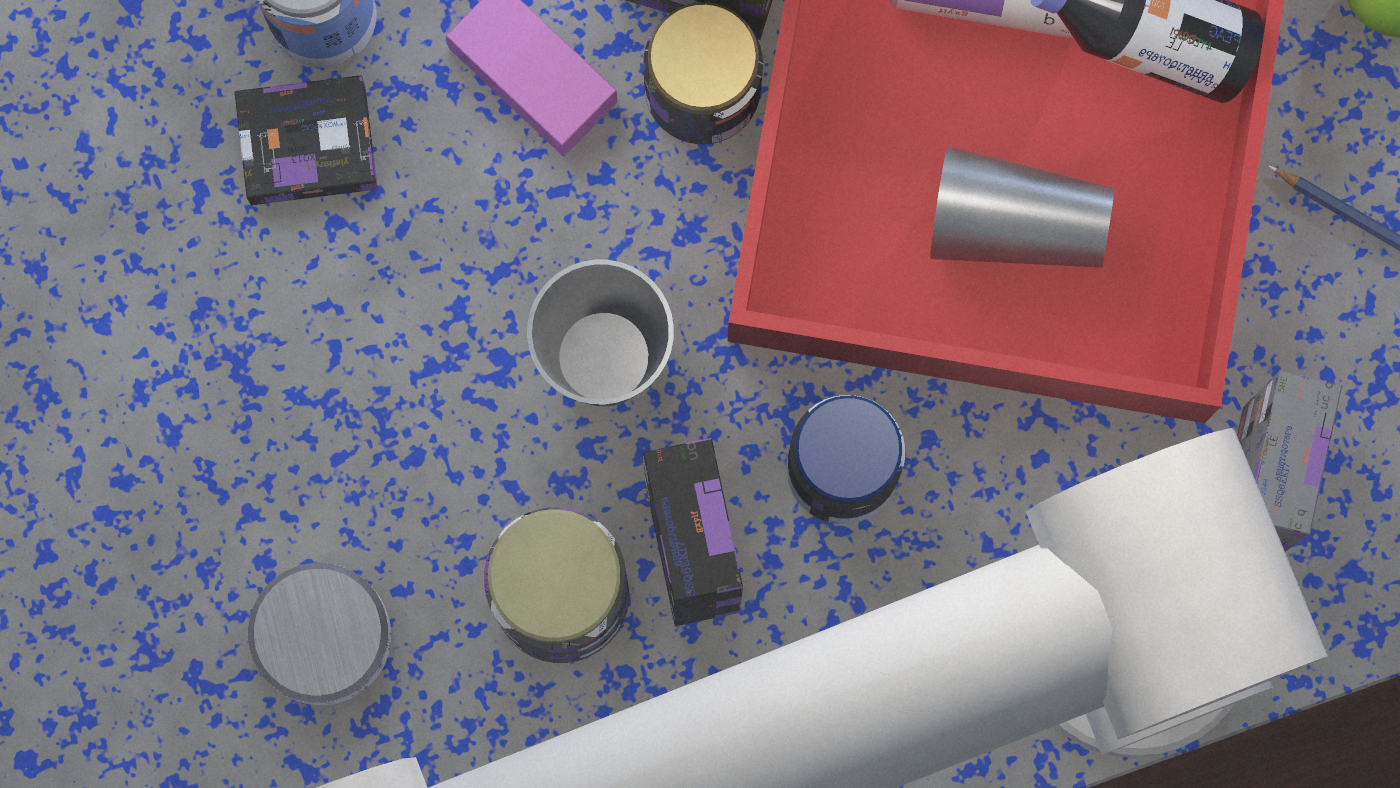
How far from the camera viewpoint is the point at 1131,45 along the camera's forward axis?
2415 millimetres

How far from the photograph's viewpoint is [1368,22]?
248.7cm

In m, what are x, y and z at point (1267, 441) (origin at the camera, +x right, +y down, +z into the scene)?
(0.329, 0.027, 2.328)

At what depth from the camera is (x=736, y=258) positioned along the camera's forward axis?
2502 millimetres

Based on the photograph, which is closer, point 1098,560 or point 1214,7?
point 1098,560

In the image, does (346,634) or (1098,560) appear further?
(346,634)

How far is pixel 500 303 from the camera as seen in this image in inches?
98.35

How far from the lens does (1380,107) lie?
99.10 inches

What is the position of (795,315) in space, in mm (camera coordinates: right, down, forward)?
(59, -49, 2494)

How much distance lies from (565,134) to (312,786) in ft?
1.406

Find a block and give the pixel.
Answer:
[532, 70]

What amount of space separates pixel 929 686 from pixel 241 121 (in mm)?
767

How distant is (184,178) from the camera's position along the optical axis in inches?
98.76

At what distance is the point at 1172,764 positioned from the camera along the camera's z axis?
10.489 ft

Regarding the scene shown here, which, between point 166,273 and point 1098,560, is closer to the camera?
point 1098,560

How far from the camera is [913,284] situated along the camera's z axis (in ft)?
8.194

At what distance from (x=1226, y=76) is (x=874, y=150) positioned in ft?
0.743

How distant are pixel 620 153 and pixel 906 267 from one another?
0.631ft

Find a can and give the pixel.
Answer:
[319, 634]
